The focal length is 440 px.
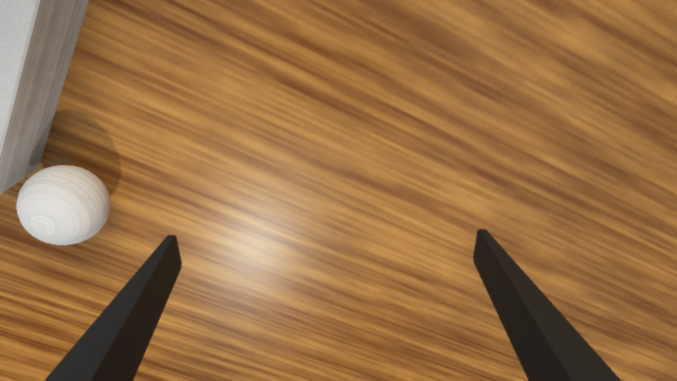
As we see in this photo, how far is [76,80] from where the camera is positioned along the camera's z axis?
0.213 meters

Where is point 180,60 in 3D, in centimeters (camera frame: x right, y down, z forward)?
(-7.4, -6.1, 20.8)

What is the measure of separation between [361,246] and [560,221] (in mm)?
112

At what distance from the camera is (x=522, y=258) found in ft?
0.850

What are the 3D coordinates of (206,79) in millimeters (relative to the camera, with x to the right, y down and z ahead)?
(-63, -53, 212)

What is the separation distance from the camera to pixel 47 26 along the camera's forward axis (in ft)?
0.573

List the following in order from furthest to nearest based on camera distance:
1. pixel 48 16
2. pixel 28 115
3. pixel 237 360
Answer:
pixel 237 360 → pixel 28 115 → pixel 48 16

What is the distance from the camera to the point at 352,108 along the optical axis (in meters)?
0.218

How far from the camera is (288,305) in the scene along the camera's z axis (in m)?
0.277

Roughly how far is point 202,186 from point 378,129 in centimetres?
9.9

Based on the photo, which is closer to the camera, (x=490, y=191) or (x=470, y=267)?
(x=490, y=191)

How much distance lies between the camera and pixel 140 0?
19.7cm

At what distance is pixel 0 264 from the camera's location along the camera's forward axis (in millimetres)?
264

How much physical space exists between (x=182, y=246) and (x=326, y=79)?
128 mm

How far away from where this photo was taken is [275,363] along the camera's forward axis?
0.300m

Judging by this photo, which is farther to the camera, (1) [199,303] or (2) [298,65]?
(1) [199,303]

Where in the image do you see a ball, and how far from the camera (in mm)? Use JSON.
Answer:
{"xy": [63, 204], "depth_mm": 204}

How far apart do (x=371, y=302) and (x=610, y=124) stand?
0.163 m
